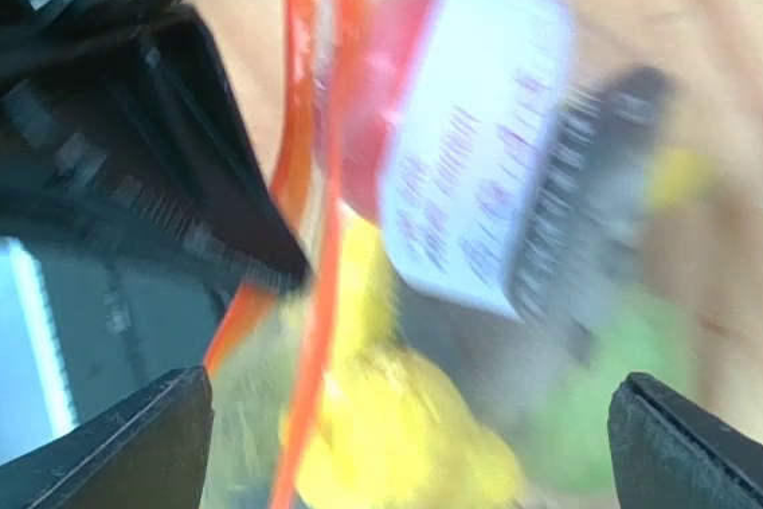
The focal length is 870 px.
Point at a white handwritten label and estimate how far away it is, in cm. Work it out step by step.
Position in the image: (474, 137)
Edge pixels: (407, 95), (558, 108)
Span in the image = √((558 − 407)² + (108 − 95)²) = 152 px
True span ≈ 4.4 cm
Depth = focal length × true span / span in the image = 870 × 4.4 / 152 = 25.2 cm
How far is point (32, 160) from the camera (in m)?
0.17
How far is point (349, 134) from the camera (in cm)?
24.4
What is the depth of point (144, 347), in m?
0.51
